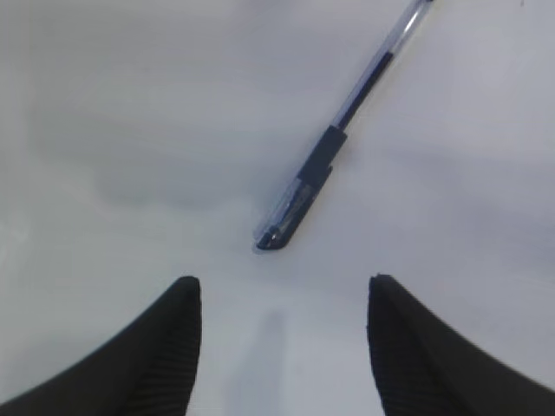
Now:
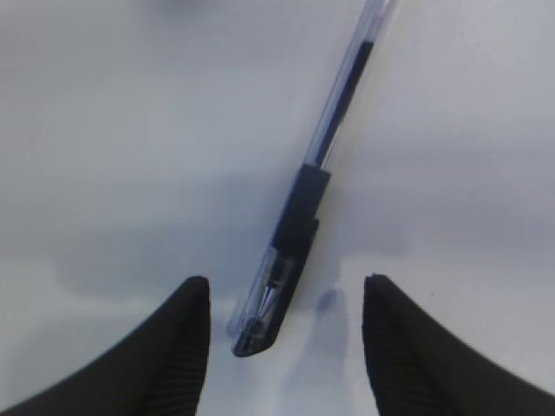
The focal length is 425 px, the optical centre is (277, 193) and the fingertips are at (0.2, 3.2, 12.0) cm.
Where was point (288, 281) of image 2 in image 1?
[304, 204]
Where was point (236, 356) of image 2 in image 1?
[258, 248]
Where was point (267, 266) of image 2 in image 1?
[291, 190]
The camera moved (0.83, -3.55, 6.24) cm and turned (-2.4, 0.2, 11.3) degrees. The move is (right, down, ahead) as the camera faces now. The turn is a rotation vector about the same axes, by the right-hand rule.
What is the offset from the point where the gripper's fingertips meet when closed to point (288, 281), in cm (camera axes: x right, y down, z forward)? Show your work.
Same point in image 1: (304, 204)
Lens distortion: small
Corrected for the turn = (304, 204) rotated by (2.4, -0.2, -11.3) degrees = (302, 181)
Disparity in y = 181 - 281 = -100 px
Pixels from centre = 181 - 193 = -12 px
Depth = (focal length × move down - pixels from centre × move ahead) / disparity = (425 × (-3.55) - (-12) × 6.24) / (-100) = (-1508.75 - (-74.88)) / (-100) = -1433.87 / (-100) = 14.3 cm
Right of the camera = (x - centre x) × depth / focal length = (288 - 277) × 14.3 / 425 = 0.4 cm
Down from the camera = (y - centre y) × depth / focal length = (281 - 193) × 14.3 / 425 = 3.0 cm
From the fingertips = (right, down, depth) - fingertips = (0.4, 3.0, 14.3) - (0.2, 3.2, 12.0) = (0.2, -0.2, 2.3) cm
Between the fingers? no
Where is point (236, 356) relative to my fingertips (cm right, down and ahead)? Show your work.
Same point in image 1: (258, 248)
Lens distortion: small
Corrected for the turn = (258, 248) rotated by (2.4, -0.2, -11.3) degrees = (266, 233)
Disparity in y = 233 - 356 = -123 px
Pixels from centre = 233 - 193 = 40 px
Depth = (focal length × move down - pixels from centre × move ahead) / disparity = (425 × (-3.55) - 40 × 6.24) / (-123) = (-1508.75 - 249.6) / (-123) = -1758.35 / (-123) = 14.3 cm
Right of the camera = (x - centre x) × depth / focal length = (236 - 277) × 14.3 / 425 = -1.4 cm
Down from the camera = (y - centre y) × depth / focal length = (356 - 193) × 14.3 / 425 = 5.5 cm
From the fingertips = (right, down, depth) - fingertips = (-1.4, 5.5, 14.3) - (0.2, 3.2, 12.0) = (-1.6, 2.3, 2.3) cm
Between the fingers? no
